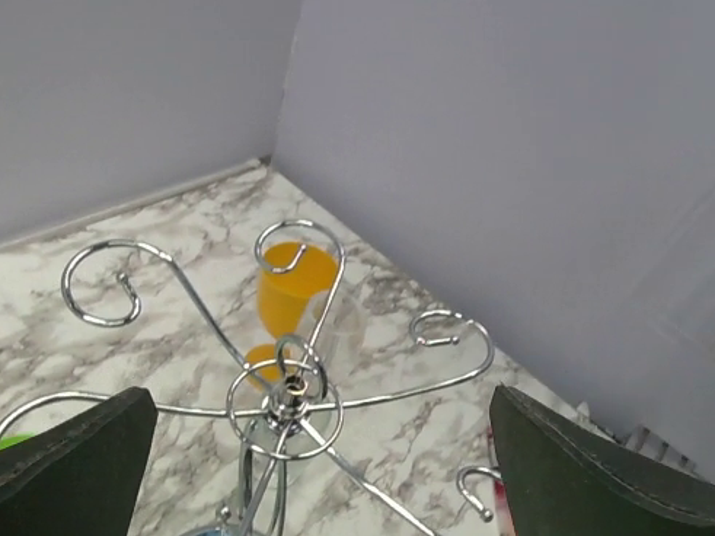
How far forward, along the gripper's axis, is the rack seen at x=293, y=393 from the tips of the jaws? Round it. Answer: 7 centimeters.
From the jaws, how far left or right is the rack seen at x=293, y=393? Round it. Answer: Left: 2 centimeters.
